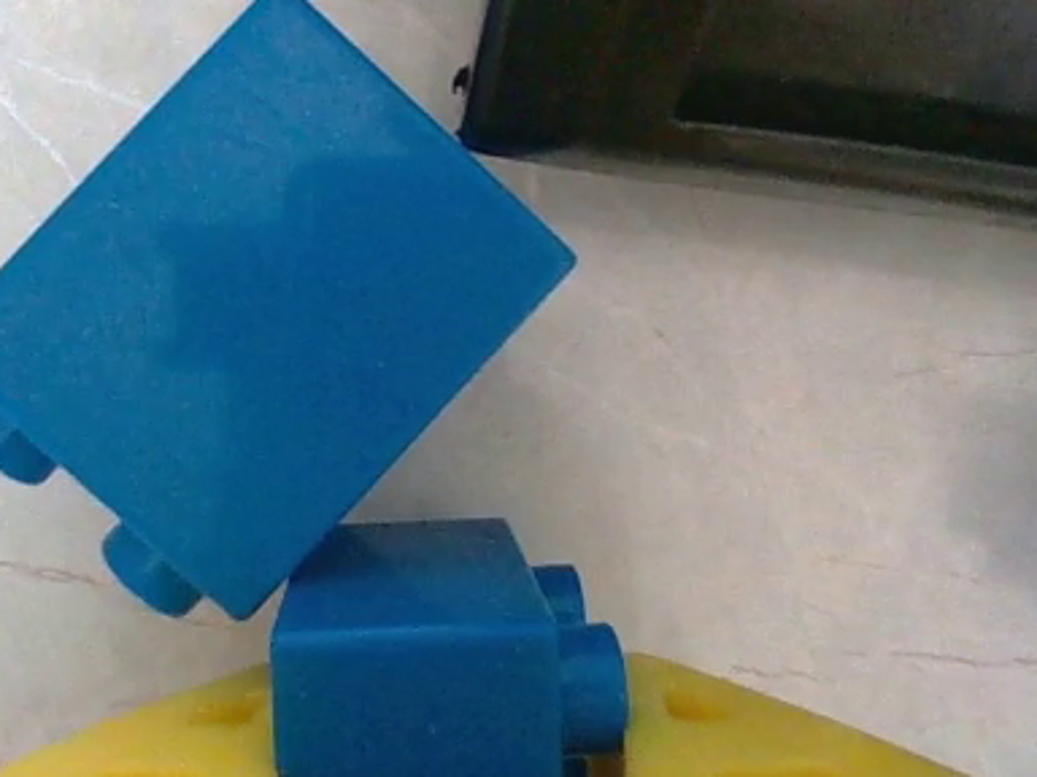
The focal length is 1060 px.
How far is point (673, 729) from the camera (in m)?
0.07
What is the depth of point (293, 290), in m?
0.08
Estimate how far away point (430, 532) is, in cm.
9.7
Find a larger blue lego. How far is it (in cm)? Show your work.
Position in the image: (441, 670)
Opposite edges: (276, 740), (619, 740)
Apparent size = 619 - 276 = 343 px
Physical size: about 2.4 cm
Depth = focal length * physical size / apparent size = 1060 * 2.4 / 343 = 7.4 cm
